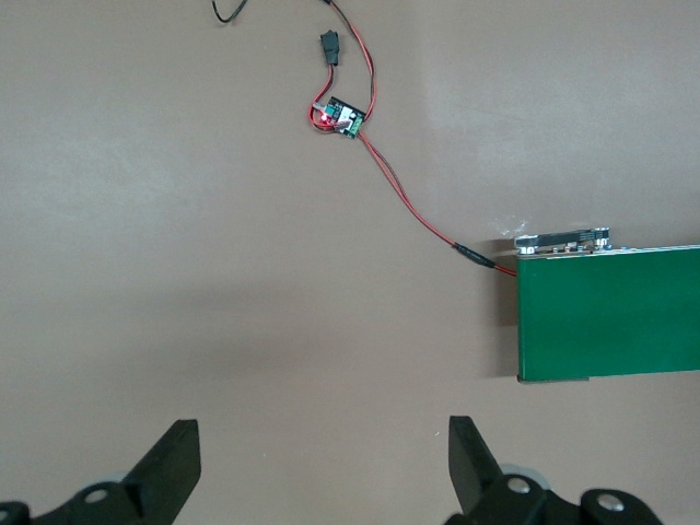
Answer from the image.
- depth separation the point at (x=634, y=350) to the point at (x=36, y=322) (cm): 9.8
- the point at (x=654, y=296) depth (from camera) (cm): 48.5
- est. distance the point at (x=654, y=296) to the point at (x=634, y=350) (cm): 6.6
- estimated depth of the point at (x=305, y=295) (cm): 57.4
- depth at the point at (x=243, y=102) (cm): 53.9
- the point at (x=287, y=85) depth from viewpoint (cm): 53.5
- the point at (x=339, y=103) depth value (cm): 52.8
